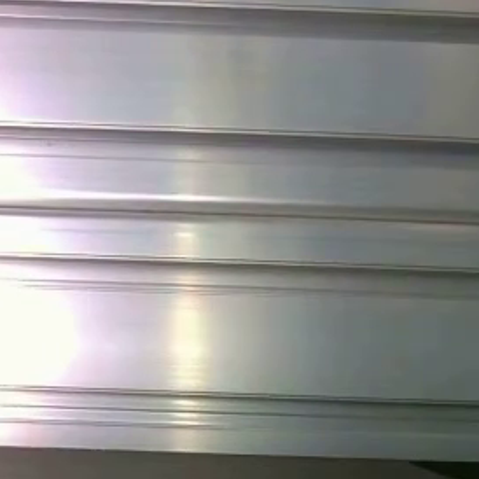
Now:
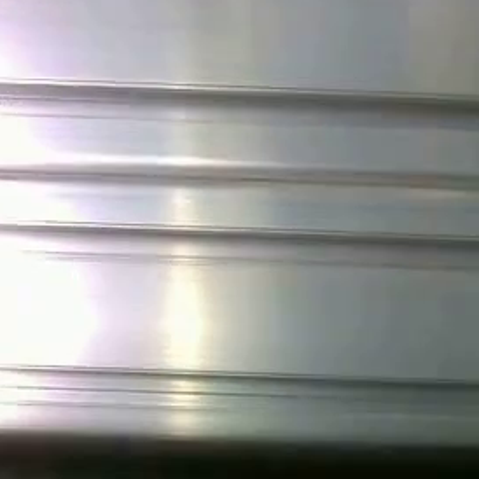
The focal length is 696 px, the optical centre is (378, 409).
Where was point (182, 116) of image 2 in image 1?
[187, 156]
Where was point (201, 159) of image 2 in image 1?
[205, 196]
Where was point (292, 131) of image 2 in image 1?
[298, 173]
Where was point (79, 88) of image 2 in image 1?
[85, 129]
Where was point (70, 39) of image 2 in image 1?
[76, 80]
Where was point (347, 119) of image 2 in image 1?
[352, 161]
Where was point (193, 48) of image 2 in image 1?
[198, 89]
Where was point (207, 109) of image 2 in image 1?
[213, 150]
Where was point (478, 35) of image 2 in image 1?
out of view
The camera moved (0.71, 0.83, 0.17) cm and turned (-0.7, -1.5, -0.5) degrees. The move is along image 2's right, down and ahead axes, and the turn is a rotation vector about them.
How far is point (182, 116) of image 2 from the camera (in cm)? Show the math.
Same point in image 1: (187, 156)
Lens distortion: small
Without the rotation = (187, 156) rotated by (0.7, 1.5, 0.5) degrees = (208, 147)
Disparity in y = 147 - 116 = 31 px
Pixels from centre = 147 - 409 = -262 px
Depth = (focal length · move down - pixels from centre · move ahead) / disparity = (696 · 0.83 - (-262) · 0.17) / 31 = (577.68 - (-44.54)) / 31 = 622.22 / 31 = 20.1 cm
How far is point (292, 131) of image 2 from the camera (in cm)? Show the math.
Same point in image 1: (298, 173)
Lens distortion: small
Without the rotation = (298, 173) rotated by (0.7, 1.5, 0.5) degrees = (318, 164)
Disparity in y = 164 - 131 = 33 px
Pixels from centre = 164 - 409 = -245 px
Depth = (focal length · move down - pixels from centre · move ahead) / disparity = (696 · 0.83 - (-245) · 0.17) / 33 = (577.68 - (-41.65)) / 33 = 619.33 / 33 = 18.8 cm
